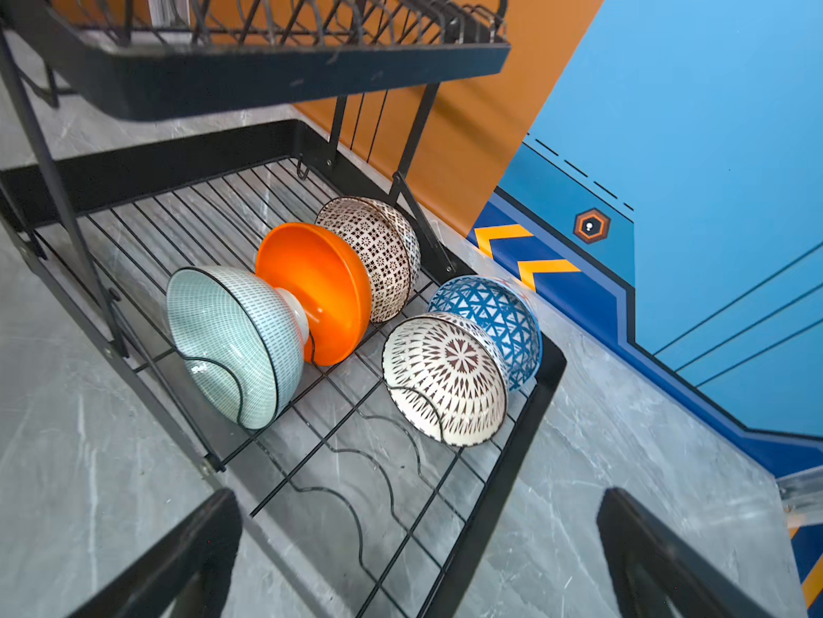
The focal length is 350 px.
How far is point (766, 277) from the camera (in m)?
0.41
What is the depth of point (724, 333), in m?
0.46
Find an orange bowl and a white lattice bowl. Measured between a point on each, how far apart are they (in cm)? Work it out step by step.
Orange bowl: pixel (306, 260), depth: about 31.1 cm
White lattice bowl: pixel (443, 363), depth: about 33.8 cm
Offset across the image: about 15.0 cm
Depth offset = 33.8 - 31.1 = 2.7 cm
Total distance = sqrt(offset across the image^2 + depth offset^2) = sqrt(15.0^2 + 2.7^2) = 15.2 cm
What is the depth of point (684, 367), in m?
0.51
